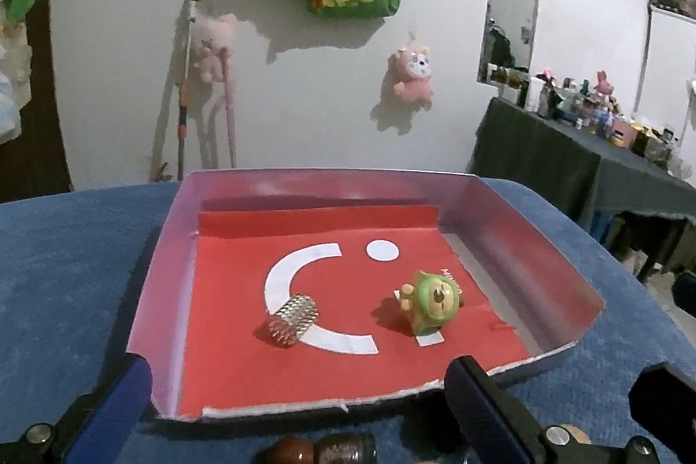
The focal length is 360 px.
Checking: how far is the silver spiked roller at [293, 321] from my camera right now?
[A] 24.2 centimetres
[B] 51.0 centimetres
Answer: [A]
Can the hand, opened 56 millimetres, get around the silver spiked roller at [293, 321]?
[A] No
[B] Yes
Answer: [B]
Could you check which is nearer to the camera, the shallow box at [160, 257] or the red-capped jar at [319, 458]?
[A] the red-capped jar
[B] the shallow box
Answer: [A]
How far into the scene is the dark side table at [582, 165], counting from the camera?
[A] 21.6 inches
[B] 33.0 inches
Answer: [B]
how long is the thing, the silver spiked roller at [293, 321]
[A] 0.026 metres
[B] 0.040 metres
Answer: [B]
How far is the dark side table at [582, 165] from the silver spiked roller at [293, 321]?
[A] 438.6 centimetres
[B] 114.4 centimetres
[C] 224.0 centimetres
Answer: [B]
